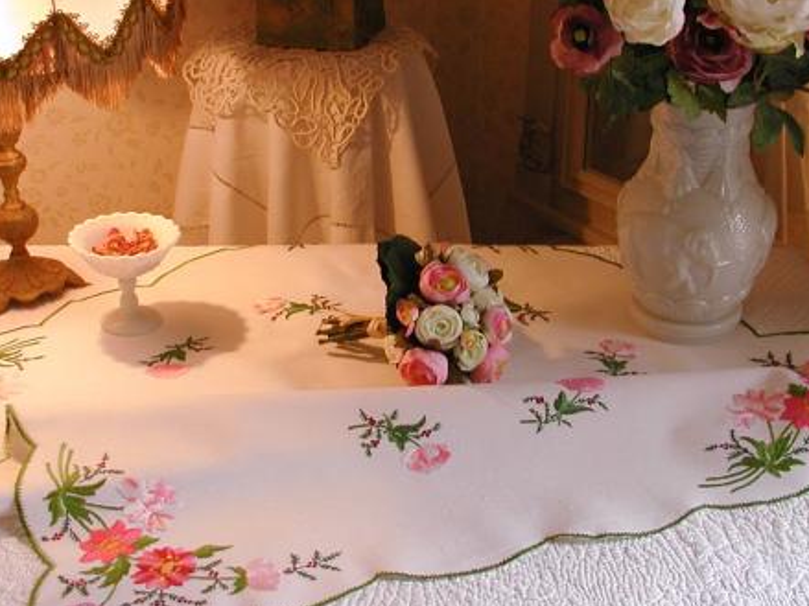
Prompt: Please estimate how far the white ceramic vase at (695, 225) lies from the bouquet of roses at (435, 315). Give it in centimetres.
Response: Best guess: 31.6 cm.

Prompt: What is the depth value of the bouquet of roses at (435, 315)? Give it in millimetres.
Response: It's about 2029 mm away.

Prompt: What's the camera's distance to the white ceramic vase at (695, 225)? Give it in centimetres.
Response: Roughly 208.2 cm from the viewpoint.

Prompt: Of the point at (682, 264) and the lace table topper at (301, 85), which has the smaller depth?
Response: Should be the point at (682, 264).

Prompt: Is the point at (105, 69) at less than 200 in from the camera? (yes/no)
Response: yes

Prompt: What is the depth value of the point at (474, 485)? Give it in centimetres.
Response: 190.8 cm, roughly.

